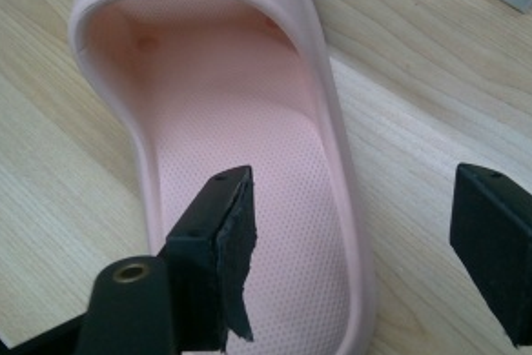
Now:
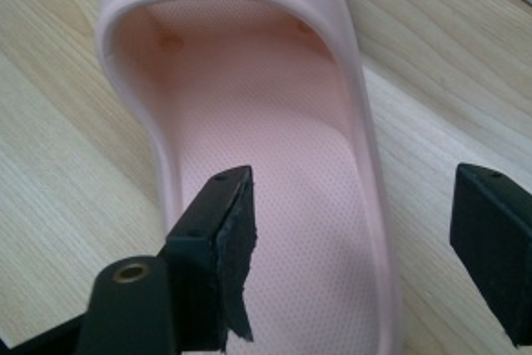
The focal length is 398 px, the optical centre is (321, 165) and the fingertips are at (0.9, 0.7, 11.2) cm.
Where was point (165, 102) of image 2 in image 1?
[142, 97]
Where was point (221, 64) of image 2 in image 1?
[195, 61]
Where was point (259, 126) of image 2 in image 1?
[232, 117]
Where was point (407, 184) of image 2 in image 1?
[376, 166]
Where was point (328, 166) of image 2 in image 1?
[297, 150]
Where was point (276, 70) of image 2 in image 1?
[247, 64]
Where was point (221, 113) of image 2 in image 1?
[196, 107]
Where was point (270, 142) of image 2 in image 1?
[243, 131]
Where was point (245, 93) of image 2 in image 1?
[218, 87]
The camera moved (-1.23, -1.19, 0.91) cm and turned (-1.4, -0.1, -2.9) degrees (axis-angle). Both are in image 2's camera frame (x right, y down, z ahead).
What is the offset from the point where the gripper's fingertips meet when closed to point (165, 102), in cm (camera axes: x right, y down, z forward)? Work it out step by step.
In image 1: (142, 97)
Lens distortion: small
With the camera's turn undone = (142, 97) rotated by (1.4, 0.1, 2.9) degrees = (146, 78)
Disparity in y = 78 - 102 = -24 px
Pixels from centre = 78 - 165 = -87 px
Depth = (focal length · move down - pixels from centre · move ahead) / disparity = (398 · (-1.19) - (-87) · 0.91) / (-24) = (-473.62 - (-79.17)) / (-24) = -394.45 / (-24) = 16.4 cm
Right of the camera = (x - centre x) · depth / focal length = (165 - 321) · 16.4 / 398 = -6.4 cm
Down from the camera = (y - centre y) · depth / focal length = (102 - 165) · 16.4 / 398 = -2.6 cm
Offset = (right, down, depth) - fingertips = (-6.4, -2.6, 16.4) - (0.9, 0.7, 11.2) = (-7.3, -3.3, 5.2) cm
Between the fingers? no
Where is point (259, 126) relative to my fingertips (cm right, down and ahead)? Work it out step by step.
In image 1: (232, 117)
Lens distortion: small
With the camera's turn undone = (232, 117) rotated by (1.4, 0.1, 2.9) degrees = (235, 103)
Disparity in x = 235 - 259 = -24 px
Pixels from centre = 235 - 321 = -86 px
Depth = (focal length · move right - pixels from centre · move ahead) / disparity = (398 · (-1.23) - (-86) · 0.91) / (-24) = (-489.54 - (-78.26)) / (-24) = -411.28 / (-24) = 17.1 cm
Right of the camera = (x - centre x) · depth / focal length = (259 - 321) · 17.1 / 398 = -2.7 cm
Down from the camera = (y - centre y) · depth / focal length = (126 - 165) · 17.1 / 398 = -1.7 cm
Offset = (right, down, depth) - fingertips = (-2.7, -1.7, 17.1) - (0.9, 0.7, 11.2) = (-3.6, -2.4, 5.9) cm
Between the fingers? no
